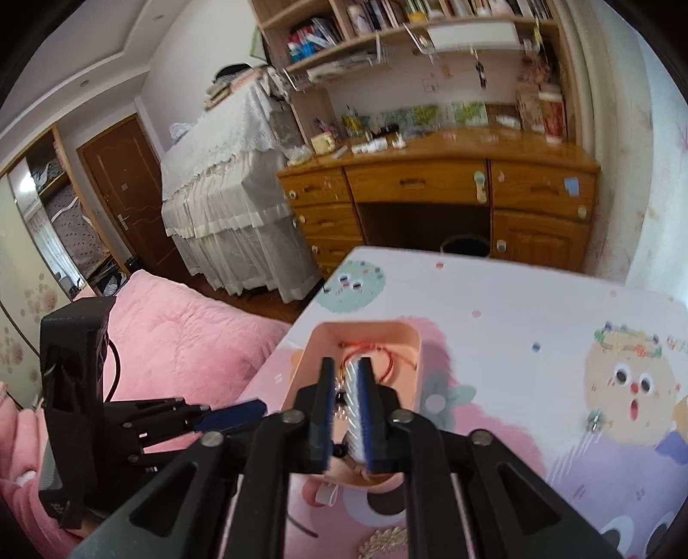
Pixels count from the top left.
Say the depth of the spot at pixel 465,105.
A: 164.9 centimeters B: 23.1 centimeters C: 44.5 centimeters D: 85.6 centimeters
D

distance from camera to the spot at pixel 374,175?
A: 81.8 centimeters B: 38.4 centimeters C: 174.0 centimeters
A

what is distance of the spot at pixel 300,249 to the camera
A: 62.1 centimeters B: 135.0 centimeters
B

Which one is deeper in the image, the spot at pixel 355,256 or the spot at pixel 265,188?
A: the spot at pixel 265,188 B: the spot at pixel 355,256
A

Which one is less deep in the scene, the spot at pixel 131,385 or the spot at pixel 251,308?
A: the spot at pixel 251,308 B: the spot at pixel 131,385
B

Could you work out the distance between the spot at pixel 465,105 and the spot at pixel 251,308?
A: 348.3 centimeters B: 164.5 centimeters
B

